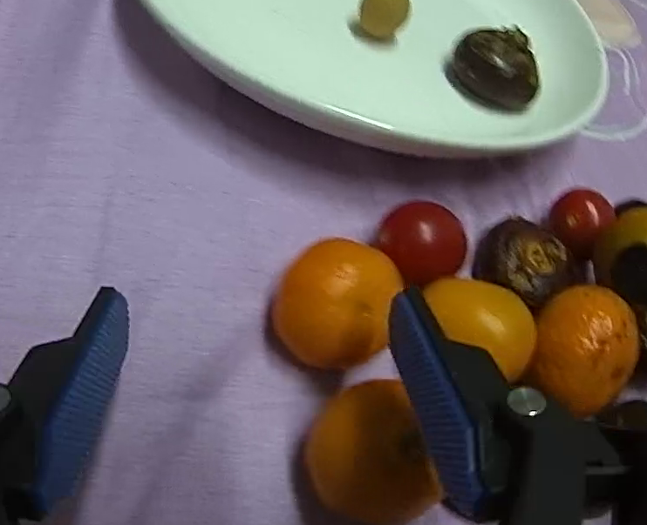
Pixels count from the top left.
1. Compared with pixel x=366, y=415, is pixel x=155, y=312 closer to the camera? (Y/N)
N
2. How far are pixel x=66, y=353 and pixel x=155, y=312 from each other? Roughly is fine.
The actual distance between pixel x=66, y=353 and pixel x=155, y=312 is close to 6 centimetres.
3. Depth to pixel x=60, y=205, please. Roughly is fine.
Pixel x=60, y=205 appears at a camera distance of 16 centimetres.
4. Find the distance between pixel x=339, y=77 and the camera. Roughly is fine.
Relative to the camera, pixel x=339, y=77 sits at a depth of 22 centimetres.
